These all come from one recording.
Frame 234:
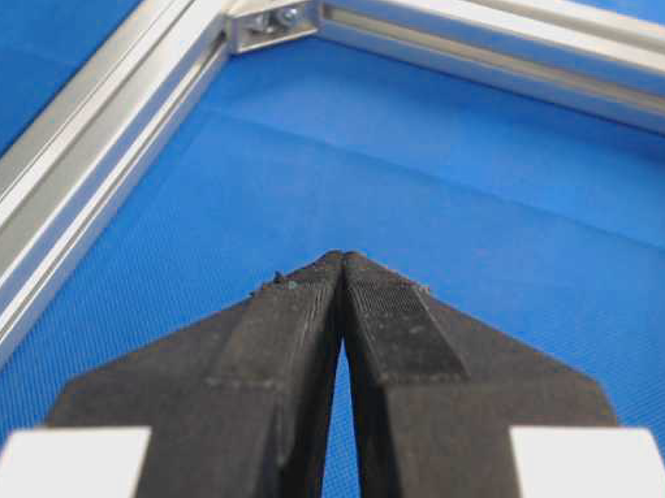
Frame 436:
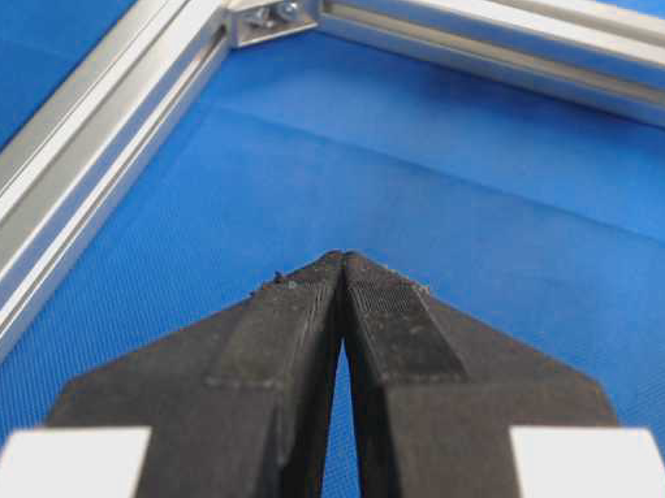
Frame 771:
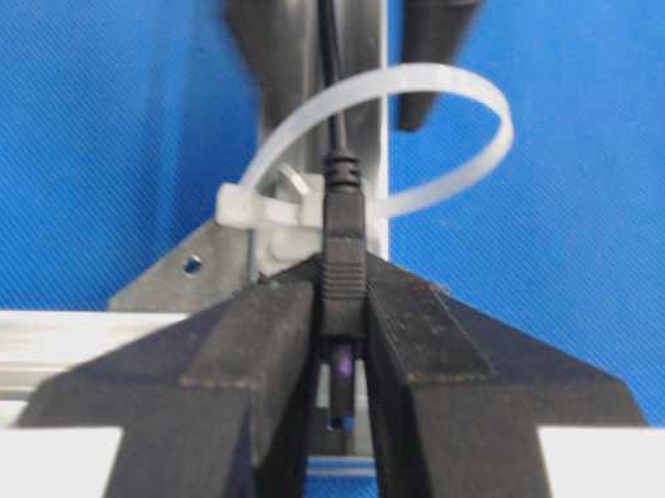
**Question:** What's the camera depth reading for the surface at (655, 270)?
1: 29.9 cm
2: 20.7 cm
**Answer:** 2

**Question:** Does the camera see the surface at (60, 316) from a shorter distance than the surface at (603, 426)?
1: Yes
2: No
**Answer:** 2

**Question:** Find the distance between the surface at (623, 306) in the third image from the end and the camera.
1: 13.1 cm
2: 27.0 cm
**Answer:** 2

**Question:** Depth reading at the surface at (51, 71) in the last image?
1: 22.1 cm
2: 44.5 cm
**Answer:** 1

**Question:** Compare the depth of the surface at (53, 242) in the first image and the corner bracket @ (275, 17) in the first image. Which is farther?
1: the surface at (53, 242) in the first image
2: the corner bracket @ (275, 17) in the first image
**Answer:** 2

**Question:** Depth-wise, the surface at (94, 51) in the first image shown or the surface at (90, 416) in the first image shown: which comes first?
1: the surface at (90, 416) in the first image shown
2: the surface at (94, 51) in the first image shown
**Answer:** 1

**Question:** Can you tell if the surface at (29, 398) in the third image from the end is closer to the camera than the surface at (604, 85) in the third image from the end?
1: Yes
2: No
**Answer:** 1

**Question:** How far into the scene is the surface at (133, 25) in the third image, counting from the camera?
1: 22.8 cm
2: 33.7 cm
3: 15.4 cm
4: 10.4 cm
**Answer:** 1

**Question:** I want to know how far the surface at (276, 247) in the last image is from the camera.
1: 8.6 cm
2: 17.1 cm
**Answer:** 2

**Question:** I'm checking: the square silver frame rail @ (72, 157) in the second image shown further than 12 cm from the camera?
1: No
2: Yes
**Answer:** 2

